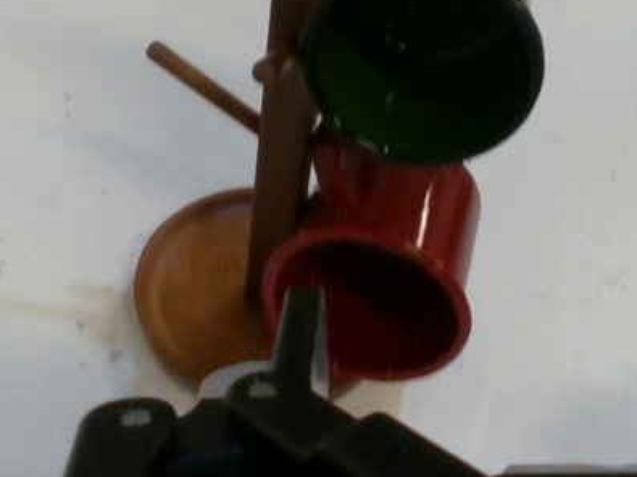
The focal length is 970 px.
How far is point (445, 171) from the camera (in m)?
0.469
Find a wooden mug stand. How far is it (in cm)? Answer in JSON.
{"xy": [204, 260], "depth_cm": 55.0}
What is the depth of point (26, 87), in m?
0.660
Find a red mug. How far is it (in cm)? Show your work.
Position in the image: (383, 239)
Edges: (288, 240), (463, 285)
Apparent size = sqrt((463 - 288)^2 + (285 - 240)^2) = 181 px
Physical size ≈ 8.0 cm
Depth = focal length * physical size / apparent size = 970 * 8.0 / 181 = 42.9 cm
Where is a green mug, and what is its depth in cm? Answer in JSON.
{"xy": [421, 45], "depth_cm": 43.8}
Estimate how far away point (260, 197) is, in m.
0.466
